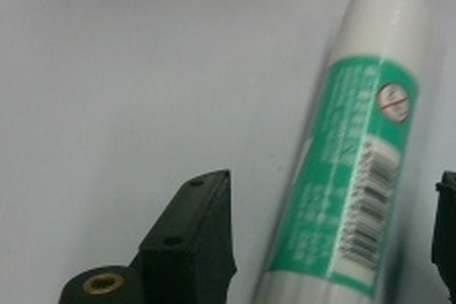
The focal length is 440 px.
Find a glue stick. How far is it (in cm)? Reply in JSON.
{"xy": [319, 278], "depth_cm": 9.1}
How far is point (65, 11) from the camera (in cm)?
16.6
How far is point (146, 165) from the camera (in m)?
0.134
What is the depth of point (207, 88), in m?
0.143
